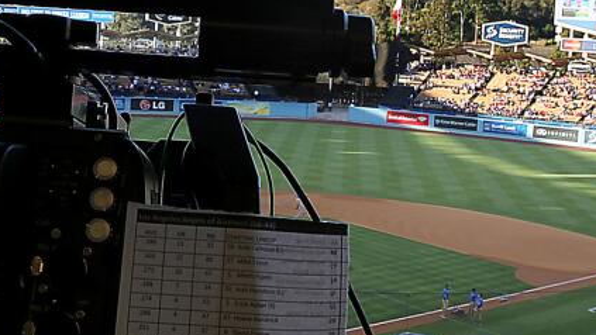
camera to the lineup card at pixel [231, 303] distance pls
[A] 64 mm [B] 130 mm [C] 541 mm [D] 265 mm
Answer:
C
